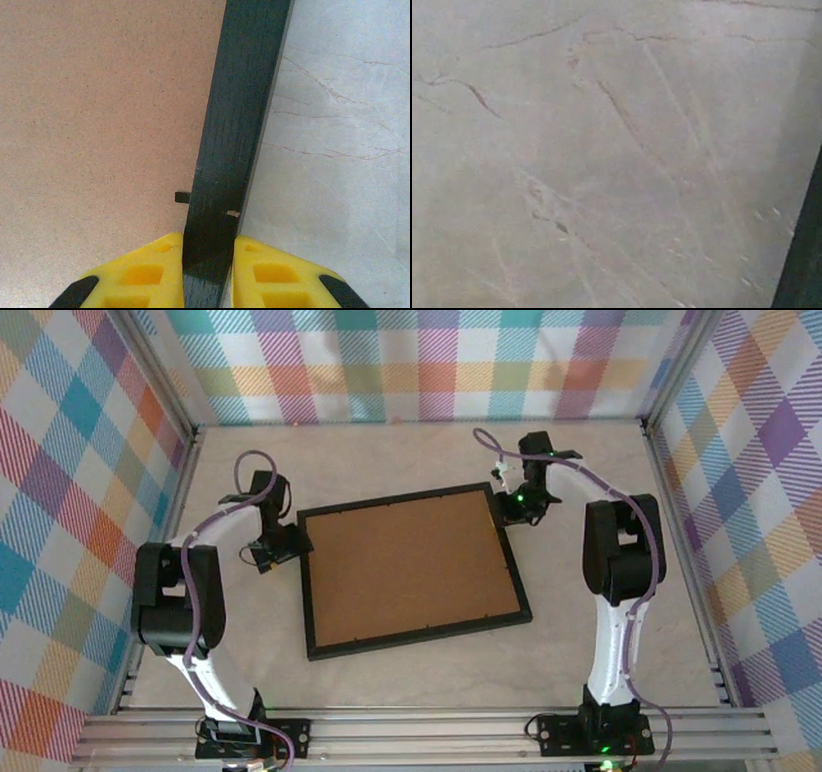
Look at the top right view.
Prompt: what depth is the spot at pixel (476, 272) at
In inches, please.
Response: 4.3 inches

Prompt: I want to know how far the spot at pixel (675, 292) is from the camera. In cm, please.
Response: 11.0 centimetres

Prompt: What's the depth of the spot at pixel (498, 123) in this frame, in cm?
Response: 10.4 centimetres

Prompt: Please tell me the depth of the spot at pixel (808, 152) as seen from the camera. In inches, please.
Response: 4.2 inches

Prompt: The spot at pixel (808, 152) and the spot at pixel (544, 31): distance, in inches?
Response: 2.1 inches

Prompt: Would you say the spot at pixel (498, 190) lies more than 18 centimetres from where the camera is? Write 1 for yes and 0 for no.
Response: 0

